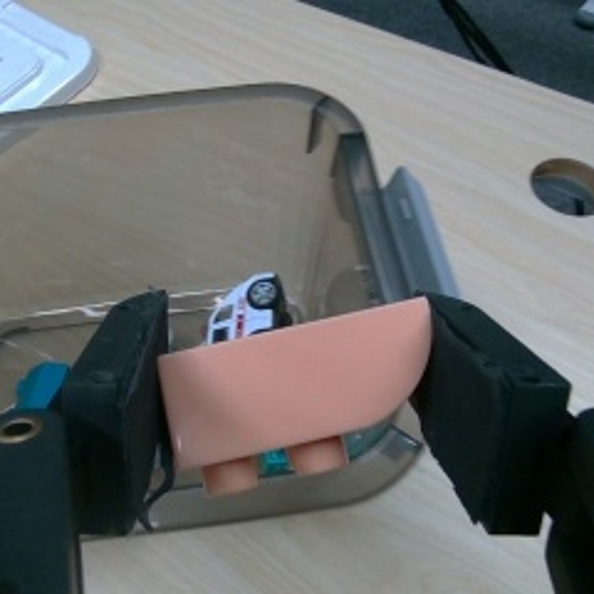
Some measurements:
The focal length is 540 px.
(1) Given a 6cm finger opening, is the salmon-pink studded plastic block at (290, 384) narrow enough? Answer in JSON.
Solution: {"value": true}
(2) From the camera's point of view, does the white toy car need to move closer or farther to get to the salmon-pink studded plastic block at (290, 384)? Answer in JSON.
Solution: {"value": "closer"}
